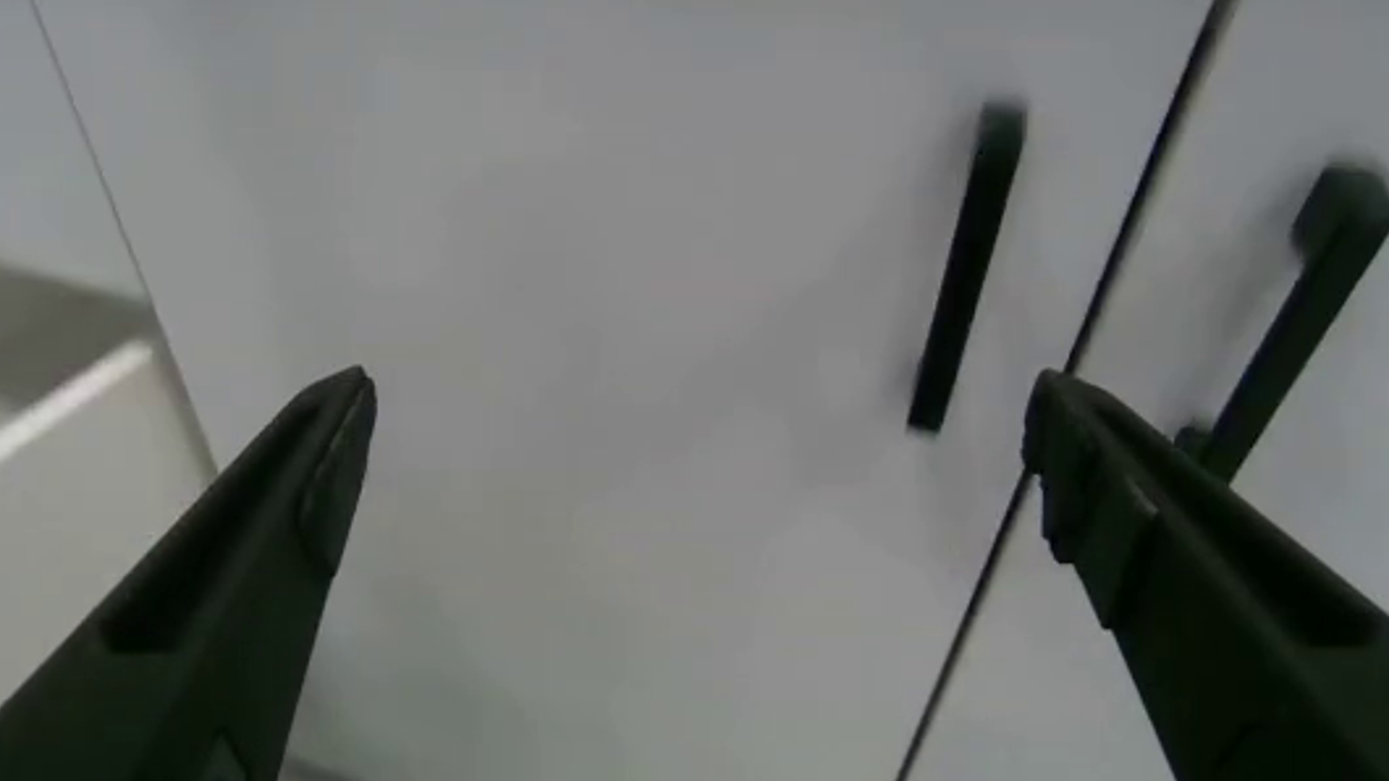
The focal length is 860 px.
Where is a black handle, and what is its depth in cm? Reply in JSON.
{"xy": [997, 155], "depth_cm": 22.8}
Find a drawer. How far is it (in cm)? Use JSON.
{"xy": [6, 483], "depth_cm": 38.5}
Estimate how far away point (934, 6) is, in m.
0.230
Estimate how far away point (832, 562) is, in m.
0.371
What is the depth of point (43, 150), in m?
0.376
